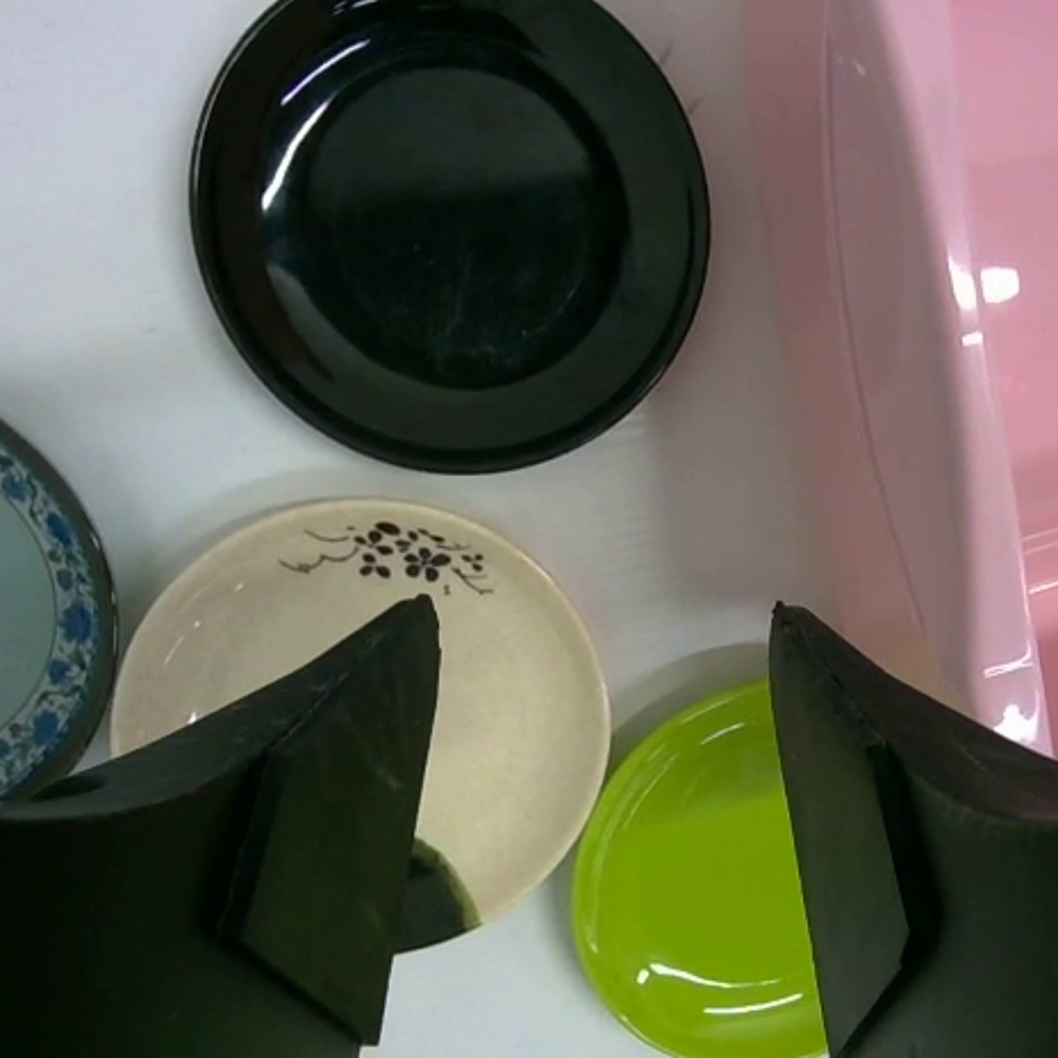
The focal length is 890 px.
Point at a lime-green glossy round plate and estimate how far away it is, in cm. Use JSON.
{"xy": [688, 886], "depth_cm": 32.0}
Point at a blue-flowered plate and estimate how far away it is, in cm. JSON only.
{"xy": [14, 626], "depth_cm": 26.6}
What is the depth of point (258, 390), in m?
0.272
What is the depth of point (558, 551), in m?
0.298
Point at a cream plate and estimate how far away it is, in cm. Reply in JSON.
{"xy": [308, 574], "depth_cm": 28.2}
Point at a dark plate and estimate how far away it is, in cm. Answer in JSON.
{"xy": [453, 210], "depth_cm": 27.2}
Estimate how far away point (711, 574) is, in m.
0.309
